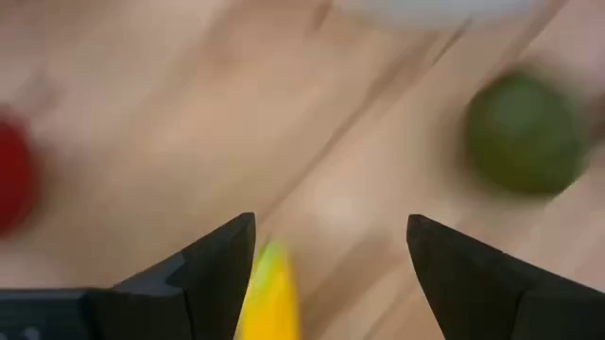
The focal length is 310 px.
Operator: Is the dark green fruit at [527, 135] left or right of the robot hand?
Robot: right
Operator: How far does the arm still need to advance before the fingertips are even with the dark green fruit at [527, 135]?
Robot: around 5.8 cm
